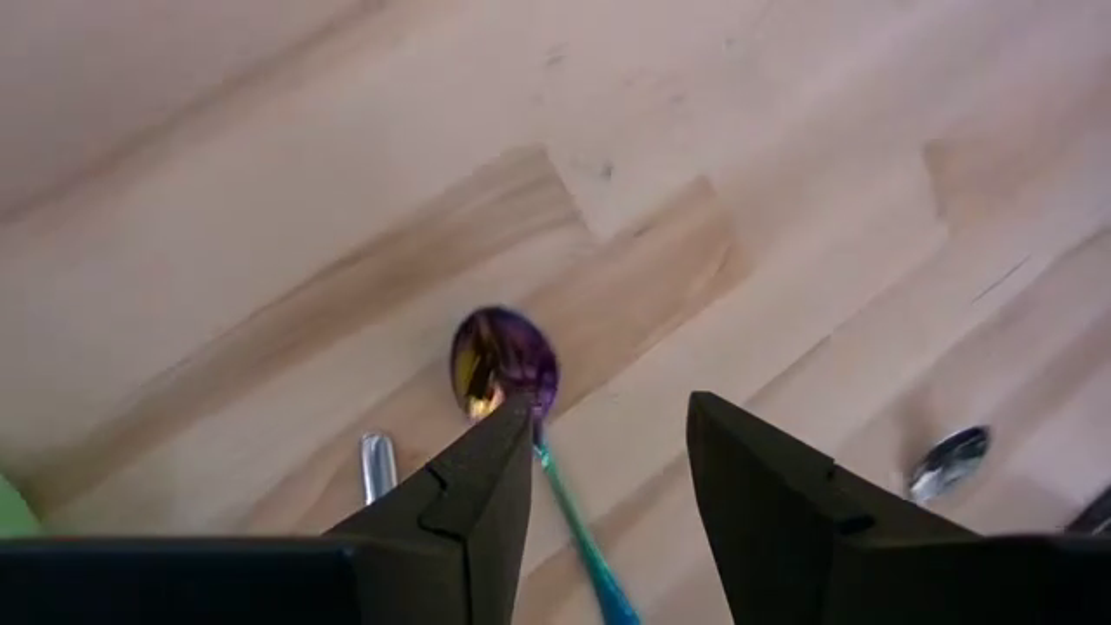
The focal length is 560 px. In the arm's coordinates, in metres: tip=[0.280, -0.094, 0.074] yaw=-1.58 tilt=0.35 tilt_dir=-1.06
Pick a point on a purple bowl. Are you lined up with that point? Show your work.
Purple bowl: at (504, 361)
Spot straight below the gripper: (525, 342)
Offset right in the picture ≈ -0.007 m
Offset up in the picture ≈ -0.006 m
Picture right, in the arm's axes = (cos(yaw), sin(yaw)) = (cos(-1.58), sin(-1.58)) = (-0.009, -1.000)
Picture up, in the arm's axes = (-sin(yaw), cos(yaw)) = (1.000, -0.009)
Move = offset right · picture right + offset up · picture up = -0.007 · (-0.009, -1.000) + (-0.006) · (1.000, -0.009) = (-0.006, 0.007) m
Target = tip + move = (0.280, -0.094) + (-0.006, 0.007) = (0.274, -0.087) m
Distance to move = √((-0.006)² + 0.007²) = 0.009 m
Lined up (within 0.02 m)? 0.009 < 0.02, so yes
